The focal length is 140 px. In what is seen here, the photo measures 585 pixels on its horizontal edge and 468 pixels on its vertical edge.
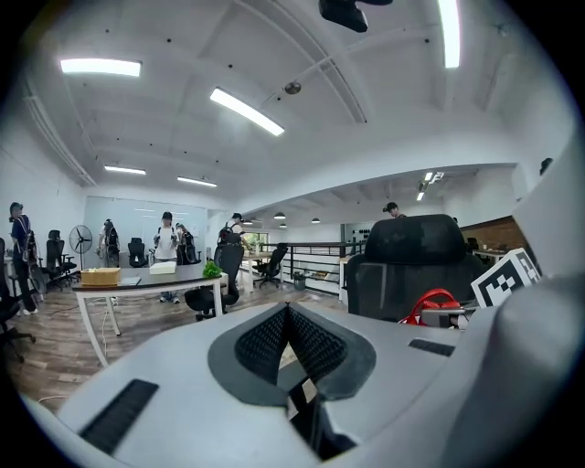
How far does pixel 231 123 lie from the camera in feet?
8.296

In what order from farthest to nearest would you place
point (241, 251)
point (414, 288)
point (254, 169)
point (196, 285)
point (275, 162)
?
point (254, 169)
point (275, 162)
point (241, 251)
point (196, 285)
point (414, 288)

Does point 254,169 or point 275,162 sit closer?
point 275,162

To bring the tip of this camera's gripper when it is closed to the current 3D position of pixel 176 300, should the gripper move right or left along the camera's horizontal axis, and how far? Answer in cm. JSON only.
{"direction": "left", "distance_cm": 203.2}

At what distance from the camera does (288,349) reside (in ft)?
3.712

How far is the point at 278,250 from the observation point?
119.49 inches

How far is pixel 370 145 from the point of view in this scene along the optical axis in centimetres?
213.5

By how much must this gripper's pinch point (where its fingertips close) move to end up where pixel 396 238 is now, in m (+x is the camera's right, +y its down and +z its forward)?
(0.383, -0.039, 0.332)

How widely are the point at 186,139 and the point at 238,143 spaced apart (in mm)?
1429

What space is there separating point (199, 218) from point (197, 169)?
1.858 meters

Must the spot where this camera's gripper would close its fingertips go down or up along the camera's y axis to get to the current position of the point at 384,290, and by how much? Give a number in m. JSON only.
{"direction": "down", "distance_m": 0.161}

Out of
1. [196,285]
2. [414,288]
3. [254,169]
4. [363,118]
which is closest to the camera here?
[414,288]

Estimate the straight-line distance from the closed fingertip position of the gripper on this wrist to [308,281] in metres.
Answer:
3.325

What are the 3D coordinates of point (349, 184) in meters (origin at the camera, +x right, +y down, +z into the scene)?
(1.141, -0.979, 2.490)

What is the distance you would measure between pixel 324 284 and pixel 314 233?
163.67 inches

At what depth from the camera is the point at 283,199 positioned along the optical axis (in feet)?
11.974

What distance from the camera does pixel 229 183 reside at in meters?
5.514

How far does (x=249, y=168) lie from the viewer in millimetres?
4589

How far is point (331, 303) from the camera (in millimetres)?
2196

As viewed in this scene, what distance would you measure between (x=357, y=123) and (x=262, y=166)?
10.327 ft

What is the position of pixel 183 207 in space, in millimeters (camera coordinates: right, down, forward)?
(-3973, -1001, 4278)

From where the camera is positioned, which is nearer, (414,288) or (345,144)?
(414,288)

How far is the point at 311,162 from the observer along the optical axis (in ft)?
10.074

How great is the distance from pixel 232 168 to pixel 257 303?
4.495 m

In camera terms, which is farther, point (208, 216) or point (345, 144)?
point (208, 216)

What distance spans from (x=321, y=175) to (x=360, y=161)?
35.05 inches

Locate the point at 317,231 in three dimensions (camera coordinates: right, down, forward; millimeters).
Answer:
(1342, -123, 6919)
